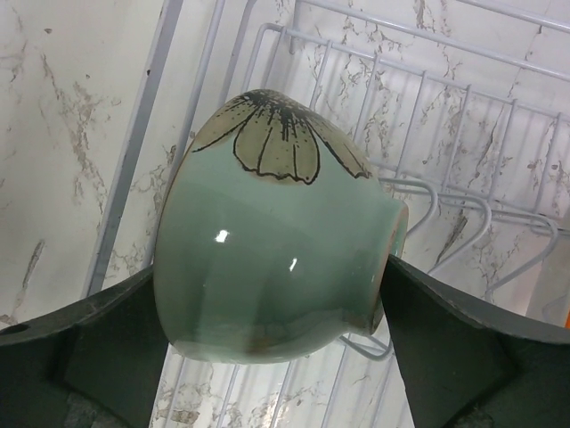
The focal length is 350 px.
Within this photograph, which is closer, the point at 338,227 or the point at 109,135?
the point at 338,227

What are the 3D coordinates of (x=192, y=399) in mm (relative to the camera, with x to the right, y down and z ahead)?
(-60, 123, 229)

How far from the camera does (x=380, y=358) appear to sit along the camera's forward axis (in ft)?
0.762

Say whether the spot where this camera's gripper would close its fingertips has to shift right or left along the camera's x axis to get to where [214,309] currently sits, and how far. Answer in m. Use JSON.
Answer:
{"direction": "left", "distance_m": 0.018}

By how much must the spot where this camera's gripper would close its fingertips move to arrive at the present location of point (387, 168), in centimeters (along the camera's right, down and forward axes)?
(7.2, -5.1, 8.4)

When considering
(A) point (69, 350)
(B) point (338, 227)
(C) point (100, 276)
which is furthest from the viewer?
(C) point (100, 276)

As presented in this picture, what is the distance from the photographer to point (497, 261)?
234mm

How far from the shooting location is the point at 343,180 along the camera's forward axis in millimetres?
109

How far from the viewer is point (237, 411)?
0.230m

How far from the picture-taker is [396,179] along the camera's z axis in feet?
0.765

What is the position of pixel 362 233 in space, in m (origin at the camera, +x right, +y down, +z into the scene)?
(0.025, 0.006, 0.109)

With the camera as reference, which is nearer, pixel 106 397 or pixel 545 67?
pixel 106 397

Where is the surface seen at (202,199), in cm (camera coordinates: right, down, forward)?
(-2.2, -0.4, 9.6)

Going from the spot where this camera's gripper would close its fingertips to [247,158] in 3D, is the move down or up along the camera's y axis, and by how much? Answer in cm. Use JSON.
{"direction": "up", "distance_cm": 3.7}

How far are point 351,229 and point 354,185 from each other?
0.048 ft

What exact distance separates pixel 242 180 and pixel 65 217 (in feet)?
0.612

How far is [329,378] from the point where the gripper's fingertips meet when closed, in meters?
0.125

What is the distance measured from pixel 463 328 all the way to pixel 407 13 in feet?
0.747

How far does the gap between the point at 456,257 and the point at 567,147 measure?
10.8 cm

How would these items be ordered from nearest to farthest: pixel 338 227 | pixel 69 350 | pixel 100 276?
1. pixel 69 350
2. pixel 338 227
3. pixel 100 276

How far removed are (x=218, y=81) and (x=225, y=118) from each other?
5.48 inches

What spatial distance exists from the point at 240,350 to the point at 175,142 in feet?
0.542

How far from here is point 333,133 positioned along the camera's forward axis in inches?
4.67

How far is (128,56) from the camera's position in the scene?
23.0cm

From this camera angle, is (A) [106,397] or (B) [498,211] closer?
(A) [106,397]

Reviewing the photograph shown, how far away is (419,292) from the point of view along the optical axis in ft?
0.350

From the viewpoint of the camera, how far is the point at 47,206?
0.748 feet
